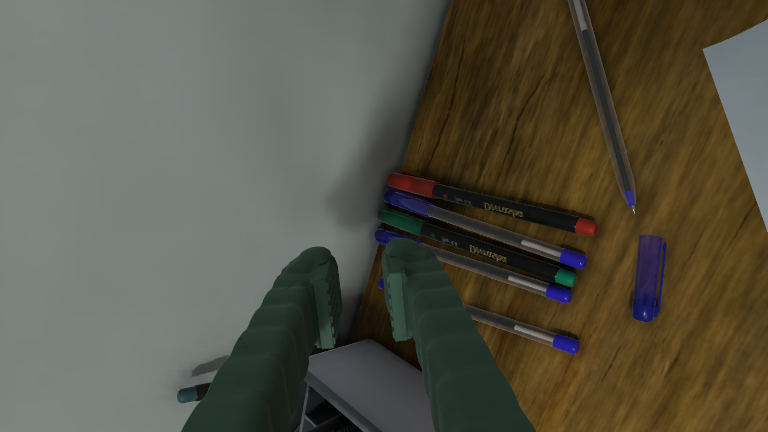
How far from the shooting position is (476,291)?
0.943 ft

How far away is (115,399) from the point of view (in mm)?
242

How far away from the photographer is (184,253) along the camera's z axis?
9.25 inches

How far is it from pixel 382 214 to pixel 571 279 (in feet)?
0.449

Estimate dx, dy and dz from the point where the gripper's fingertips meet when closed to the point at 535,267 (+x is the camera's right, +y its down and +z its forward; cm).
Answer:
(9.6, -0.6, 2.0)

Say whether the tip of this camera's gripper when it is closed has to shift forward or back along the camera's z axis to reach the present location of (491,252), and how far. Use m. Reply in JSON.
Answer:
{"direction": "forward", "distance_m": 0.038}

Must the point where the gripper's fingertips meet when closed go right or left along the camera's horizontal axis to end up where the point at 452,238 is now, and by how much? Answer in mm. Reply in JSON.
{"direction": "right", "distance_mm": 55}

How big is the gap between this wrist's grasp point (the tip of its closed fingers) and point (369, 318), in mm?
132

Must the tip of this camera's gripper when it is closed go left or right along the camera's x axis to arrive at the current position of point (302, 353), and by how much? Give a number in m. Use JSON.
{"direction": "left", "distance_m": 0.019}

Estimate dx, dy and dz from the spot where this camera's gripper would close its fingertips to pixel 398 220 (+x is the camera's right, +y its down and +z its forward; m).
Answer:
(0.021, -0.032, 0.084)

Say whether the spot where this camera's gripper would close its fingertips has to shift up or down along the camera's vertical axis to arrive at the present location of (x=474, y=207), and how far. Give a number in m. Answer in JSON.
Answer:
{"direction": "up", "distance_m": 0.040}

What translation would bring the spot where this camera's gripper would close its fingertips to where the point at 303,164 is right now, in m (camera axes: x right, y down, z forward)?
(-0.036, -0.066, 0.035)

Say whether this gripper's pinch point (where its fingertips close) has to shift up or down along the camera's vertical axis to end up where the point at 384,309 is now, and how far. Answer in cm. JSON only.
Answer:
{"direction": "down", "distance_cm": 3.6}

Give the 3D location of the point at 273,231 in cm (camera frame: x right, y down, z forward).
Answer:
(-6.7, 0.9, 27.1)

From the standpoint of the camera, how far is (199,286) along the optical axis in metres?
0.250

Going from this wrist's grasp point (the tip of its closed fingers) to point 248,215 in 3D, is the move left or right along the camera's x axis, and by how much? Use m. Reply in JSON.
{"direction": "left", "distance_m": 0.065}

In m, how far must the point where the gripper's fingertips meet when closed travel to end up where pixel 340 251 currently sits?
0.094

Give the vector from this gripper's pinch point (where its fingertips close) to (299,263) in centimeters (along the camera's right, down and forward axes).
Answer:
(-3.0, -1.2, -1.4)
